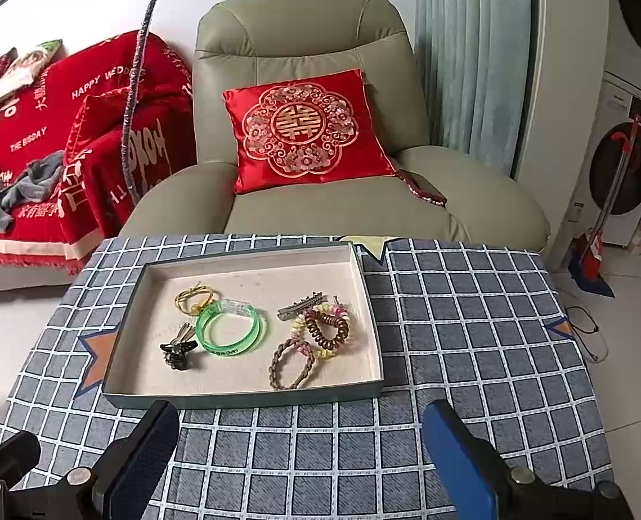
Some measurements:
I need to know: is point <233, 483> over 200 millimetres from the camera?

Yes

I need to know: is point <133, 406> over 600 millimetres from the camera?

No

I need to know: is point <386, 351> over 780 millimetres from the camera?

No

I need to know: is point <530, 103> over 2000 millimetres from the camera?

No

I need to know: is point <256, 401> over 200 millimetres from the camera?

Yes

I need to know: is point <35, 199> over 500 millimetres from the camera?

Yes

